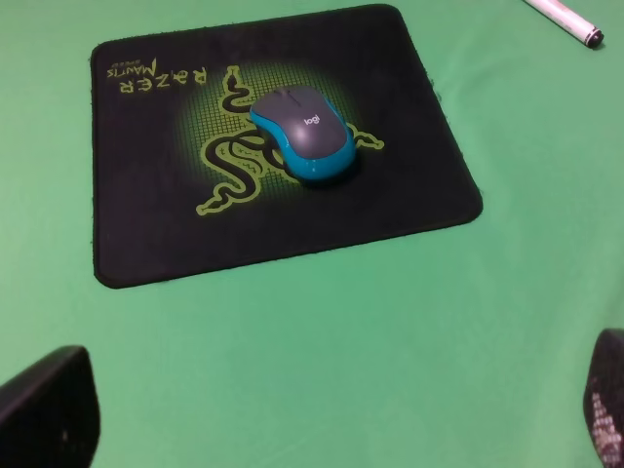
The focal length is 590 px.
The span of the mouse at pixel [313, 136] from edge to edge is 51 millimeters.
